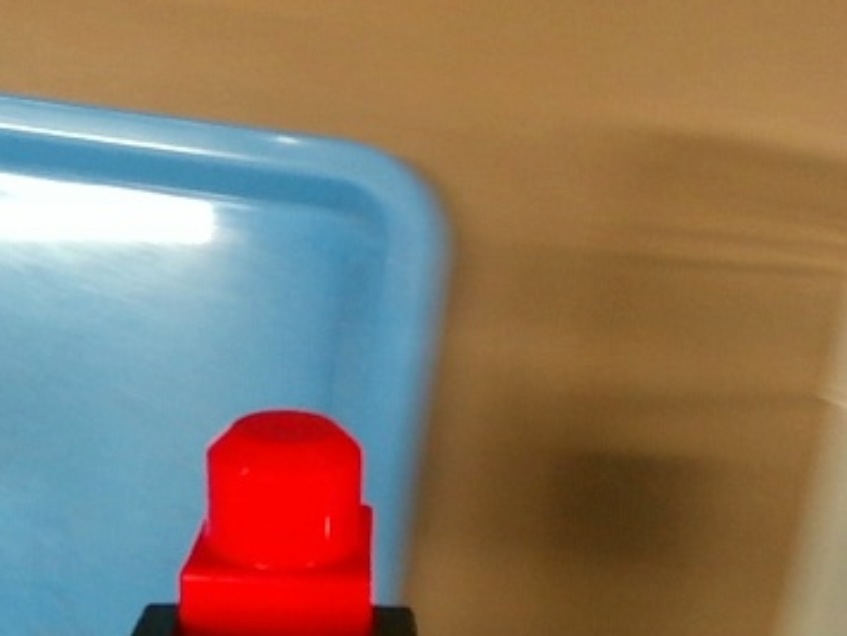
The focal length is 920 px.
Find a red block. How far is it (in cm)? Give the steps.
Location: (278, 634)
Edge pixels: (181, 596), (371, 596)
Apparent size = 371 - 181 = 190 px
Physical size ~ 3.0 cm
Distance from the camera = focal length * physical size / apparent size = 920 * 3.0 / 190 = 14.5 cm
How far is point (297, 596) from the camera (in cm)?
14.5
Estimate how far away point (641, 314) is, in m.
0.36
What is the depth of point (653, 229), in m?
0.35
